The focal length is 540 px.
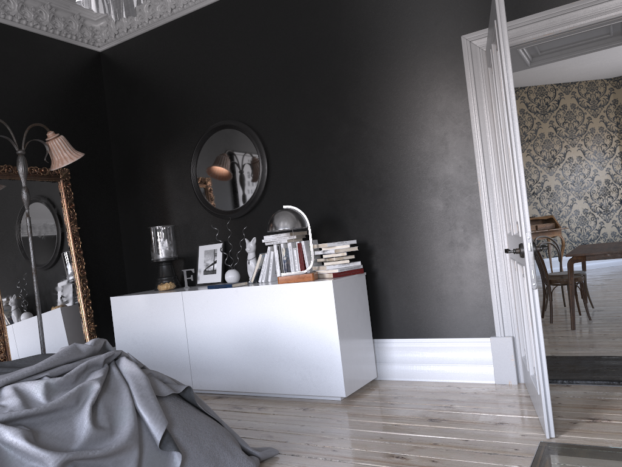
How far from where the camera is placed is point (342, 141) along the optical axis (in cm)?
447

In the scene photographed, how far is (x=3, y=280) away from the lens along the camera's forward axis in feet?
15.3

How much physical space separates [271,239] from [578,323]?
3543 millimetres

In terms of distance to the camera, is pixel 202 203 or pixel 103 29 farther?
pixel 103 29

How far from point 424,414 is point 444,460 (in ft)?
2.34

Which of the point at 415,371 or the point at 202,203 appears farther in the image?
the point at 202,203

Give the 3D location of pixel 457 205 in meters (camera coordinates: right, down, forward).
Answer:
(1.09, -0.29, 4.01)

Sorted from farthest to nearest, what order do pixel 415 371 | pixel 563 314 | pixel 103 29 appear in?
pixel 563 314, pixel 103 29, pixel 415 371

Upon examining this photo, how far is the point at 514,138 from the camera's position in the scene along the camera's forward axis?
9.19 feet

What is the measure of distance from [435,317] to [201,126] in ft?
9.38

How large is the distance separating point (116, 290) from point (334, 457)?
3697 mm

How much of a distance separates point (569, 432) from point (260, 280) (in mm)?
2570

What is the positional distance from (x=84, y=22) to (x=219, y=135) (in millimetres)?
2135

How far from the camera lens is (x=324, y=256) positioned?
13.6ft

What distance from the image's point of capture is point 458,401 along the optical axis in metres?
3.59

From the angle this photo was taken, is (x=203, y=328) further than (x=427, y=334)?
Yes

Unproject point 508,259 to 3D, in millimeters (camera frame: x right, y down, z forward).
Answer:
(1407, 107, 3843)

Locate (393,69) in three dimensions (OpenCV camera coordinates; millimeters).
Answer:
(643, -1367, 4206)

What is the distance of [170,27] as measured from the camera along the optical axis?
5.37 m

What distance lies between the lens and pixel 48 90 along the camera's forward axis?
533cm

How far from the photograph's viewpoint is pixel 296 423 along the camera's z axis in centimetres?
353

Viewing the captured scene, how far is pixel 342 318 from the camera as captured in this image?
3.92 meters

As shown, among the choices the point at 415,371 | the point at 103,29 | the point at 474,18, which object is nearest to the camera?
the point at 474,18
